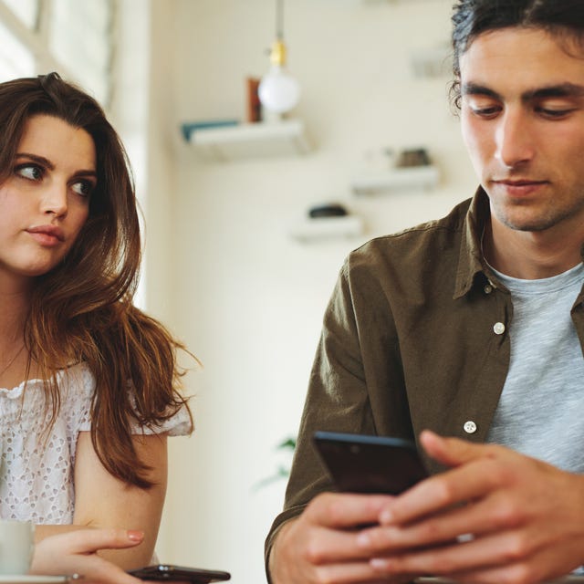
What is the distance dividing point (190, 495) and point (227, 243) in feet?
4.00

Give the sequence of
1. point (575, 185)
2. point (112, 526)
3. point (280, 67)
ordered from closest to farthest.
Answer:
1. point (575, 185)
2. point (112, 526)
3. point (280, 67)

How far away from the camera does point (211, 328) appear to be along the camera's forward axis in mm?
4215

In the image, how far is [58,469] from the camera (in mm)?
1636

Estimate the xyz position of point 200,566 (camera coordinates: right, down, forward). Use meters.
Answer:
(-0.42, 1.27, 4.05)

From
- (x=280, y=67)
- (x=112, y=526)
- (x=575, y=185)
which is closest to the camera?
(x=575, y=185)

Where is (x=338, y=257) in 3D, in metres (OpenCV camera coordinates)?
(0.22, -0.16, 4.10)

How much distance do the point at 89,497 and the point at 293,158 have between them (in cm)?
288

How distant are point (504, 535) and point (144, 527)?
924 millimetres

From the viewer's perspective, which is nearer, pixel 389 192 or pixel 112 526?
pixel 112 526

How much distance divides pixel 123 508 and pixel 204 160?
2.98m

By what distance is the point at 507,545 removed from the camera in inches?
31.4

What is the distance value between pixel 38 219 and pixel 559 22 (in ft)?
3.27

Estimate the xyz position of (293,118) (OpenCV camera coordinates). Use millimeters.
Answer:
(7, -847, 4266)

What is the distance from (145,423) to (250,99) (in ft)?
9.06

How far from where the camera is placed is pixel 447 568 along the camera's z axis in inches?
32.1

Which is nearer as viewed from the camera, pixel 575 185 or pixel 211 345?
pixel 575 185

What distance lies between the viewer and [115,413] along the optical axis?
165 centimetres

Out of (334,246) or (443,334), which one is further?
(334,246)

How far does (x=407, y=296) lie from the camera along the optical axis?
1.48m

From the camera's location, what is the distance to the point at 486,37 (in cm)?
131

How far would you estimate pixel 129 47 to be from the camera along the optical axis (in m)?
4.17

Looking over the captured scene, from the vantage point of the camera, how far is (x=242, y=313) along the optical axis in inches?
164
